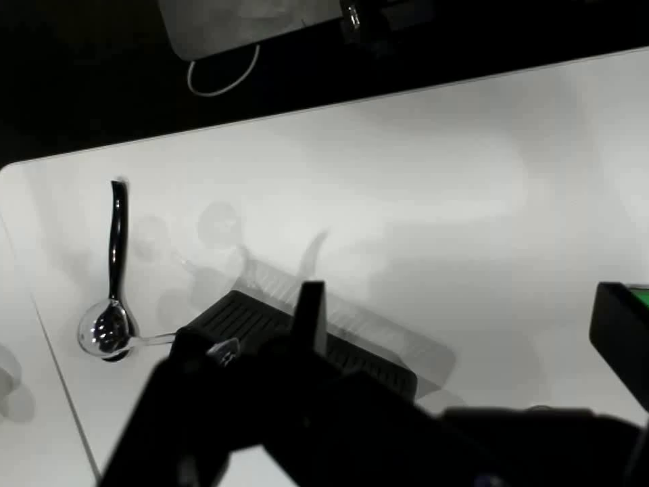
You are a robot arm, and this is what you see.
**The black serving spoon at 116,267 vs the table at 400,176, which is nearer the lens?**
The table is nearer.

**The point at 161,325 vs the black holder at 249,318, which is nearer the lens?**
The black holder at 249,318 is nearer.

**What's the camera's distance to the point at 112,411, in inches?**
Maybe 29.8 inches.

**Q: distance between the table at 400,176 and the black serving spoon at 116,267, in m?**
~0.382 metres

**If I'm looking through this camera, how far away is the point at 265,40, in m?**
The depth is 1.283 metres.

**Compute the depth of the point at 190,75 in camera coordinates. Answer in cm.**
It's about 139.3 centimetres away.

